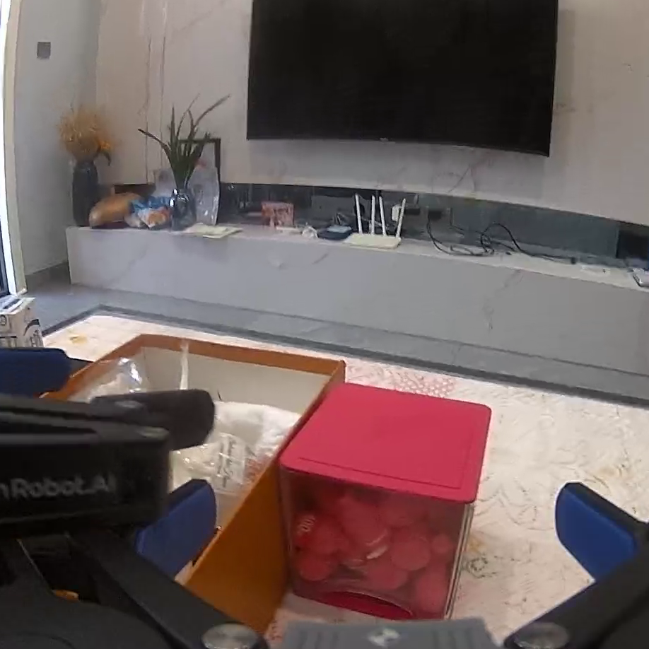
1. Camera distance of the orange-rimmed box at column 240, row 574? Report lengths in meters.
0.274 m
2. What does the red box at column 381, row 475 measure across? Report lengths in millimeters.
116 mm
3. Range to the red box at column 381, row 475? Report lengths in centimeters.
30.1 cm
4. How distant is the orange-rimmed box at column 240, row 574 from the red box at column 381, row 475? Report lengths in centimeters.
10.1 cm
